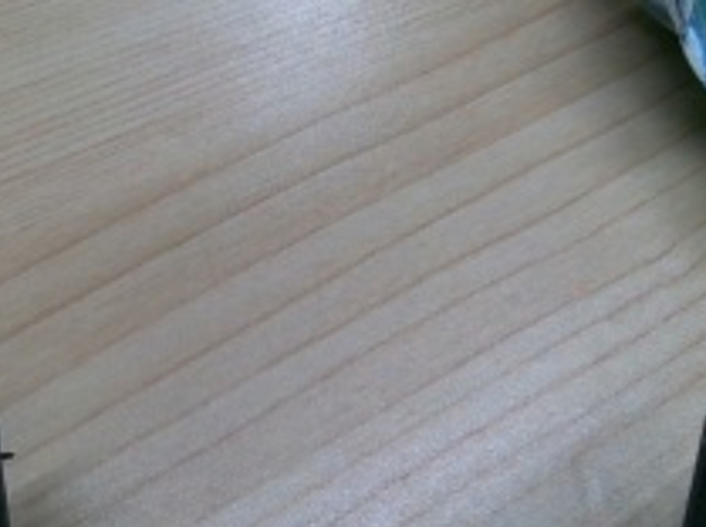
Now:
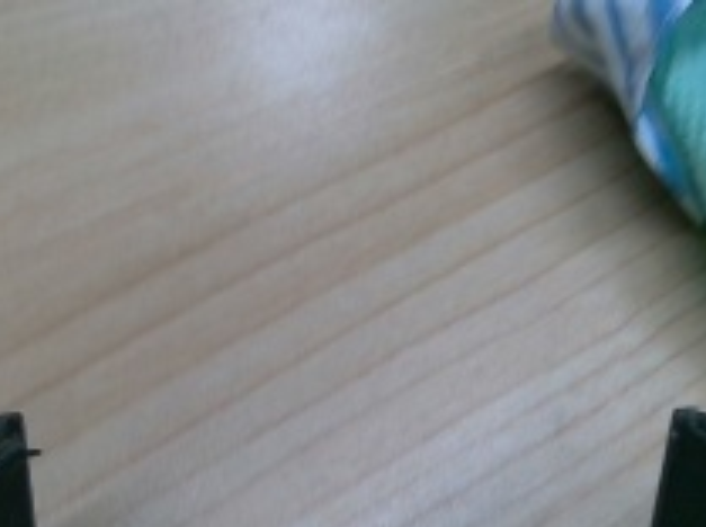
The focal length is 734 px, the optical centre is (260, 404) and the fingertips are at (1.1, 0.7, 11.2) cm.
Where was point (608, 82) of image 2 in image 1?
[649, 3]
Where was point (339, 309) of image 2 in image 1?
[363, 232]
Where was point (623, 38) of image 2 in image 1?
out of view
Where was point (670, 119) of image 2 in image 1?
out of view
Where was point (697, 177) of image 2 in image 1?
out of view
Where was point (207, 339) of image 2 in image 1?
[223, 263]
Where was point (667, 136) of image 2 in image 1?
out of view
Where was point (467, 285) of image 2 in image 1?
[501, 208]
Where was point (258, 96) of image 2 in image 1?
[276, 16]
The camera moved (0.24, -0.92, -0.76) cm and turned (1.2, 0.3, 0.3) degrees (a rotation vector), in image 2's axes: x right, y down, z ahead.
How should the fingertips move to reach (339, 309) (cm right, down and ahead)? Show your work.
Match in image 1: (363, 232)
Lens distortion: small
Corrected for the turn = (363, 232) rotated by (-1.2, -0.3, -0.3) degrees = (358, 248)
Parallax in y = 248 − 309 = -61 px
Pixels from centre = 248 − 404 = -156 px
Depth = (focal length × move down − pixels from centre × move ahead) / parallax = (734 × (-0.92) − (-156) × (-0.76)) / (-61) = (-675.28 − 118.56) / (-61) = -793.84 / (-61) = 13.0 cm
Right of the camera = (x − centre x) × depth / focal length = (339 − 260) × 13.0 / 734 = 1.4 cm
Down from the camera = (y − centre y) × depth / focal length = (309 − 404) × 13.0 / 734 = -1.7 cm
Offset = (right, down, depth) − fingertips = (1.4, -1.7, 13.0) − (1.1, 0.7, 11.2) = (0.3, -2.4, 1.8) cm
Between the fingers? no
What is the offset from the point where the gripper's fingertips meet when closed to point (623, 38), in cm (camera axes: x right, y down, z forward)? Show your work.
Match in image 1: out of view, so can't triangulate
Depth ≈ 12.9 cm
Right of the camera = (x − centre x) × depth / focal length = (623 − 260) × 12.9 / 734 = 6.4 cm
Down from the camera = (y − centre y) × depth / focal length = (38 − 404) × 12.9 / 734 = -6.4 cm
Offset = (right, down, depth) − fingertips = (6.4, -6.4, 12.9) − (1.1, 0.7, 11.2) = (5.3, -7.1, 1.7) cm
Between the fingers? no
